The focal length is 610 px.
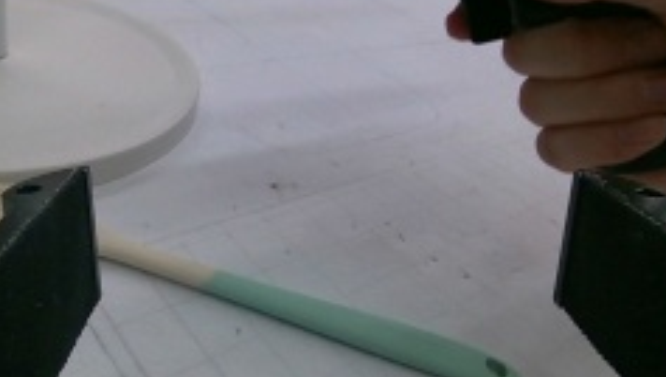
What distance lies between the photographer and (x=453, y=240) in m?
0.275

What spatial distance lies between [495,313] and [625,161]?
7.2 centimetres

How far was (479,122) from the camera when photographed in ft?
1.296

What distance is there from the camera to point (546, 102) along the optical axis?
0.714 feet

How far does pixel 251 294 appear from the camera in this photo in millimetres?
205

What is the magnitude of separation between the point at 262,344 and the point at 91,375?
0.054 metres

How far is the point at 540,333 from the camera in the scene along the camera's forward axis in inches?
9.44

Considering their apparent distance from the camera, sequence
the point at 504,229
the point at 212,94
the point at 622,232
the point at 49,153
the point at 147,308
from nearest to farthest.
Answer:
the point at 622,232 < the point at 147,308 < the point at 49,153 < the point at 504,229 < the point at 212,94

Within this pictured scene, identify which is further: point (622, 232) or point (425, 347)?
point (425, 347)

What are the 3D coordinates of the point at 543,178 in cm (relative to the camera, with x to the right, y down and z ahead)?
(11.5, -0.6, 35.1)

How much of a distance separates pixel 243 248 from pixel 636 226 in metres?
0.161

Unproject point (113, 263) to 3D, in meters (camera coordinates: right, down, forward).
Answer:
(-0.076, 0.026, 0.205)

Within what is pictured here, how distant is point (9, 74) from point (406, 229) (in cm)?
19.5

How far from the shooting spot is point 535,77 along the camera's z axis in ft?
0.713

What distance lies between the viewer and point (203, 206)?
0.804 feet

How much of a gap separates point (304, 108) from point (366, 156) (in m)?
0.052

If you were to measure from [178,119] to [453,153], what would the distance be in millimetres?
155

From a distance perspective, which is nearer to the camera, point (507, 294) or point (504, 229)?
point (507, 294)

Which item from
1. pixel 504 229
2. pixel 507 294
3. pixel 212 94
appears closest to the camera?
pixel 507 294

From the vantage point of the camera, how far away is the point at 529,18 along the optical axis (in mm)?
201

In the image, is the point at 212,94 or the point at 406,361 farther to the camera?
the point at 212,94

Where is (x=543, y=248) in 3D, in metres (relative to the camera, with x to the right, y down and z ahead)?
(0.095, 0.027, 0.290)

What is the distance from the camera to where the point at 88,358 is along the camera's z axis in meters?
0.171
